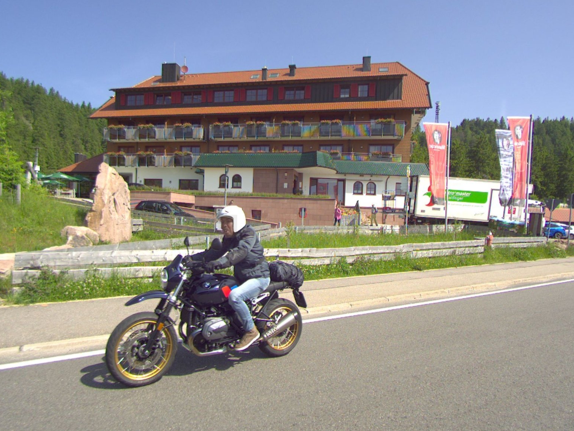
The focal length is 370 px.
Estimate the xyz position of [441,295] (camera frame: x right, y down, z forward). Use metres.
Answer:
(3.22, 1.61, 7.92)

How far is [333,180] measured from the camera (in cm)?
4298

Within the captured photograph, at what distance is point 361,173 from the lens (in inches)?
1419

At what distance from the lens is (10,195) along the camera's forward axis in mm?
10157

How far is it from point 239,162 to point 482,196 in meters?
19.0

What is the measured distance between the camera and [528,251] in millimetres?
16004

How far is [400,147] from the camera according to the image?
37222 mm

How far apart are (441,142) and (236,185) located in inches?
743

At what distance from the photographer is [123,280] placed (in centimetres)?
656

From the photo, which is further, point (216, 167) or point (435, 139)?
point (216, 167)

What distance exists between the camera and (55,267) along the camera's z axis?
20.6 feet

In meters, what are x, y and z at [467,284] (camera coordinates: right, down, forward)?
(4.27, 1.58, 8.99)

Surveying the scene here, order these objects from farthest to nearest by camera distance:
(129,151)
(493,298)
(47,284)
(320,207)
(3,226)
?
1. (129,151)
2. (320,207)
3. (3,226)
4. (493,298)
5. (47,284)

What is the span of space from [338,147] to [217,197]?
49.5 feet

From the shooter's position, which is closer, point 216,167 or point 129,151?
point 216,167

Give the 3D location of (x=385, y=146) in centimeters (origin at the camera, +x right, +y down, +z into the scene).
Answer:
(1118, -753, 4304)

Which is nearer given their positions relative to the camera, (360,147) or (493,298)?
(493,298)

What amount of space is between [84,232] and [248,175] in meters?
24.3

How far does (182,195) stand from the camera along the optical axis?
2869 cm

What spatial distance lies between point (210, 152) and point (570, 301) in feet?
97.9

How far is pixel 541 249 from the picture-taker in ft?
55.0

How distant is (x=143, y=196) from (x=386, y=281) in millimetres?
22813

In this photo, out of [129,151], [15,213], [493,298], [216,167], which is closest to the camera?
[493,298]
